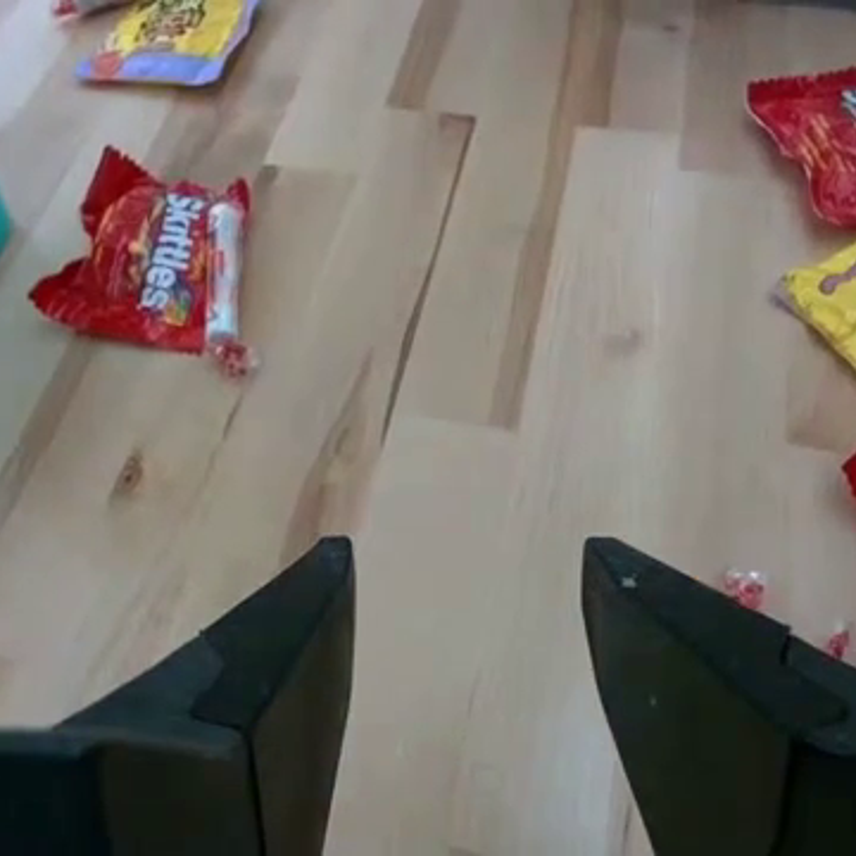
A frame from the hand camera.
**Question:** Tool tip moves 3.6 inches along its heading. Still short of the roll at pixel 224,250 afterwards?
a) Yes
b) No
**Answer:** a

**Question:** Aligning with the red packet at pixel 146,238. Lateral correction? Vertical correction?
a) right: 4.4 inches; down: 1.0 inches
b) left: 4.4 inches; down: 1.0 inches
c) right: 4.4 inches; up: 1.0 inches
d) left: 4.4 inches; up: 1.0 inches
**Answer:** d

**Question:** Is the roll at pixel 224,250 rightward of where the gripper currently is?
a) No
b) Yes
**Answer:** a

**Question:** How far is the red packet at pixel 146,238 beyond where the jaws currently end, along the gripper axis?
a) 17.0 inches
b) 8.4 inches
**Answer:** b

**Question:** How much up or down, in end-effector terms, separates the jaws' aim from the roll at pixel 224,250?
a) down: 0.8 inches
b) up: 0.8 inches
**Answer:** b

